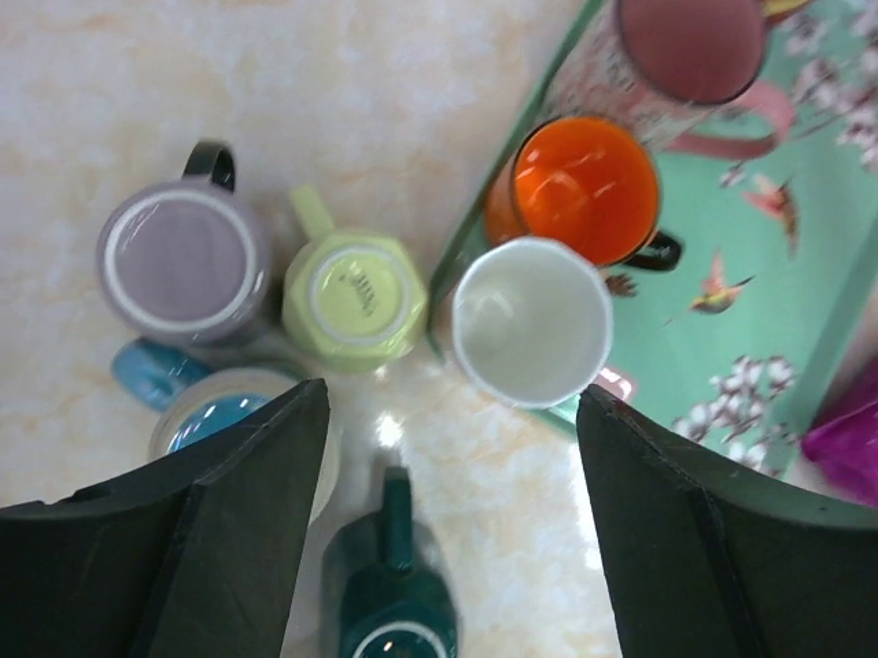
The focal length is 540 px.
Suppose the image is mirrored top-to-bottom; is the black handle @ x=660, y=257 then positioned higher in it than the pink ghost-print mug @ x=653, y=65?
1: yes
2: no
1

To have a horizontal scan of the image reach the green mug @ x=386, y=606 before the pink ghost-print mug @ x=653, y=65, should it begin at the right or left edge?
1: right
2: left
2

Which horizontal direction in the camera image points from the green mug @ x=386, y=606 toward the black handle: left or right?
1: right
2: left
1

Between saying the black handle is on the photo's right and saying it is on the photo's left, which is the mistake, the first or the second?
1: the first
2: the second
2

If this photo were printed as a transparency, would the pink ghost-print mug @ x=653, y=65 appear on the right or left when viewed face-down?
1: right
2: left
2

